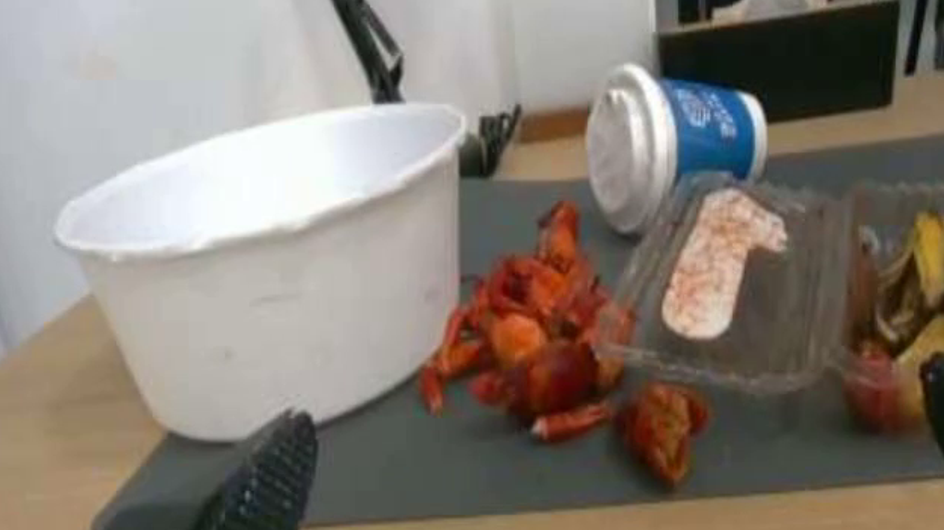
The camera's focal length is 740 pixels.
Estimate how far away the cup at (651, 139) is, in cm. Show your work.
Actual size ≈ 12.7 cm
Opposite edges: (588, 171), (748, 93)
Apparent size = √((748 − 588)² + (171 − 93)²) = 178 px
Distance from the camera = focal length × actual size ÷ apparent size = 740 × 12.7 ÷ 178 = 52.8 cm
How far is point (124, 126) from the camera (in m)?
0.890
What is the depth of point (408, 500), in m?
0.320
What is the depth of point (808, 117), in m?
0.714
